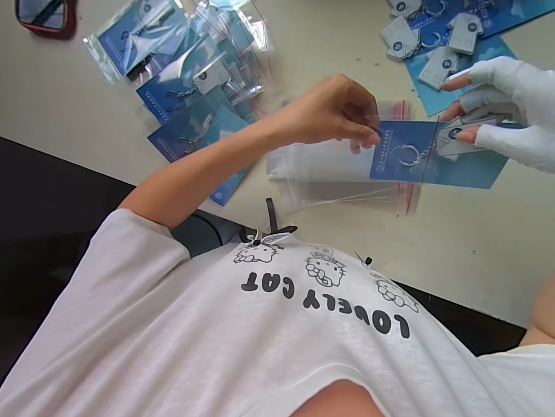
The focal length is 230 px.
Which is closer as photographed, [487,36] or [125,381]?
[125,381]

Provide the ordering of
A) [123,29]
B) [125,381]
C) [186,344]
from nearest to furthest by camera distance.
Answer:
[125,381] → [186,344] → [123,29]

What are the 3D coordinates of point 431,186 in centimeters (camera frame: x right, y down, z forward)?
(23.2, -3.3, 35.2)

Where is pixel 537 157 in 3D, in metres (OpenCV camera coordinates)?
(0.210, -0.041, 0.189)

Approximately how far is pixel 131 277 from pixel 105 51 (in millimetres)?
406

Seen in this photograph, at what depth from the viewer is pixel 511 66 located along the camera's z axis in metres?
0.191

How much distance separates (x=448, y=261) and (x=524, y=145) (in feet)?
0.759

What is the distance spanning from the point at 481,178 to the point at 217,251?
0.349 m

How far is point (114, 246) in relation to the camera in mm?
237

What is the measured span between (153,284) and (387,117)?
374mm

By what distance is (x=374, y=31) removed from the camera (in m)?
0.346

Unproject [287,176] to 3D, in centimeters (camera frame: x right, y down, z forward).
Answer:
(1.6, -5.0, 36.5)

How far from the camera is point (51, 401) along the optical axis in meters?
0.124

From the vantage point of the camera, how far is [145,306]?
0.630ft

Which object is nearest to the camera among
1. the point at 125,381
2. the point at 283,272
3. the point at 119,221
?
the point at 125,381

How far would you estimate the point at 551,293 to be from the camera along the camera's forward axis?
0.815 feet

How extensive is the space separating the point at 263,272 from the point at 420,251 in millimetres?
282

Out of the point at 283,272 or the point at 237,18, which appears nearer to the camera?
the point at 283,272

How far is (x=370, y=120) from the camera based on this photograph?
0.877 ft

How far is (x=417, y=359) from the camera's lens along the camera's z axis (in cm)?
18.6

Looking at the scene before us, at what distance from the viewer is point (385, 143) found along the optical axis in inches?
10.98

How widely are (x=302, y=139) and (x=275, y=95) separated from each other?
156mm

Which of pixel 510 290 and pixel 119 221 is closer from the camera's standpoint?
pixel 119 221
